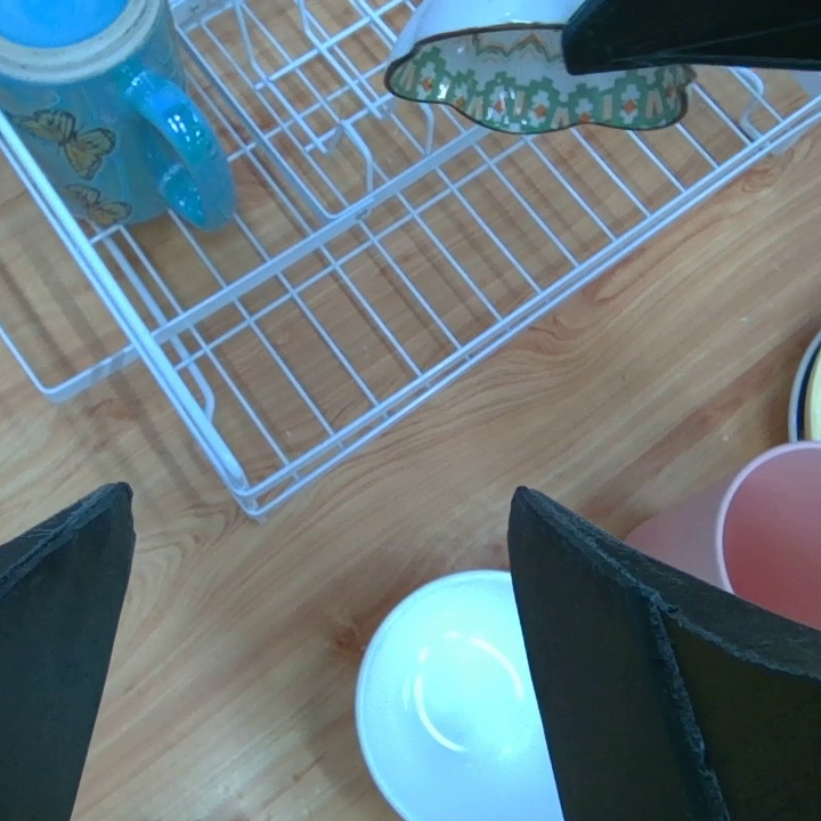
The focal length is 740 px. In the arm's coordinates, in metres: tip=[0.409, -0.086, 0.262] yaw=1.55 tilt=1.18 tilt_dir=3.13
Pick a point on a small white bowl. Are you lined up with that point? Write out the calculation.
Small white bowl: pixel (447, 720)
Going straight down, the gripper lands at: (329, 598)
Offset right in the picture ≈ 0.058 m
Offset up in the picture ≈ -0.057 m
Picture right, in the arm's axes = (cos(yaw), sin(yaw)) = (cos(1.55), sin(1.55)) = (0.021, 1.000)
Picture up, in the arm's axes = (-sin(yaw), cos(yaw)) = (-1.000, 0.021)
Move = offset right × picture right + offset up × picture up = 0.058 × (0.021, 1.000) + (-0.057) × (-1.000, 0.021) = (0.058, 0.057) m
New position = tip + move = (0.409, -0.086) + (0.058, 0.057) = (0.467, -0.029) m
Distance to move = √(0.058² + 0.057²) = 0.081 m
Lined up (within 0.02 m)? 0.081 ≥ 0.02, so no
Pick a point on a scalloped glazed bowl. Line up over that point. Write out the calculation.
Scalloped glazed bowl: pixel (478, 64)
Going straight down, the gripper lands at: (329, 598)
Offset right in the picture ≈ 0.043 m
Offset up in the picture ≈ 0.136 m
Picture right, in the arm's axes = (cos(yaw), sin(yaw)) = (cos(1.55), sin(1.55)) = (0.021, 1.000)
Picture up, in the arm's axes = (-sin(yaw), cos(yaw)) = (-1.000, 0.021)
Move = offset right × picture right + offset up × picture up = 0.043 × (0.021, 1.000) + 0.136 × (-1.000, 0.021) = (-0.135, 0.046) m
New position = tip + move = (0.409, -0.086) + (-0.135, 0.046) = (0.274, -0.040) m
Distance to move = √((-0.135)² + 0.046²) = 0.143 m
Lined up before the move (within 0.02 m)? 0.143 ≥ 0.02, so no
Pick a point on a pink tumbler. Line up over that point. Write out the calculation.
Pink tumbler: pixel (812, 534)
Going straight down, the gripper lands at: (329, 598)
Offset right in the picture ≈ 0.215 m
Offset up in the picture ≈ 0.025 m
Picture right, in the arm's axes = (cos(yaw), sin(yaw)) = (cos(1.55), sin(1.55)) = (0.021, 1.000)
Picture up, in the arm's axes = (-sin(yaw), cos(yaw)) = (-1.000, 0.021)
Move = offset right × picture right + offset up × picture up = 0.215 × (0.021, 1.000) + 0.025 × (-1.000, 0.021) = (-0.020, 0.216) m
New position = tip + move = (0.409, -0.086) + (-0.020, 0.216) = (0.389, 0.130) m
Distance to move = √((-0.020)² + 0.216²) = 0.217 m
Lined up before the move (within 0.02 m)? 0.217 ≥ 0.02, so no
